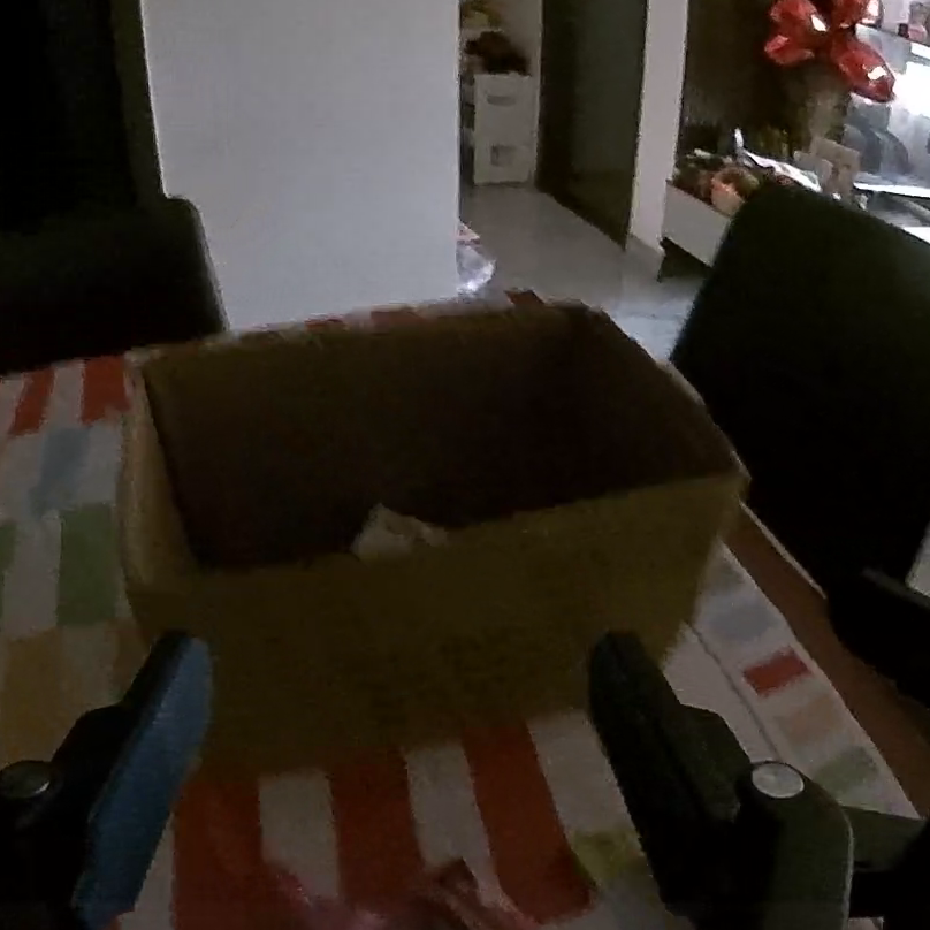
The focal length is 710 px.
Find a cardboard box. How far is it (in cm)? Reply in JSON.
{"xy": [487, 635], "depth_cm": 26.7}
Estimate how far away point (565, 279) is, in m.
2.552
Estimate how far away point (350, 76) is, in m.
1.228
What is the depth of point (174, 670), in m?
0.102
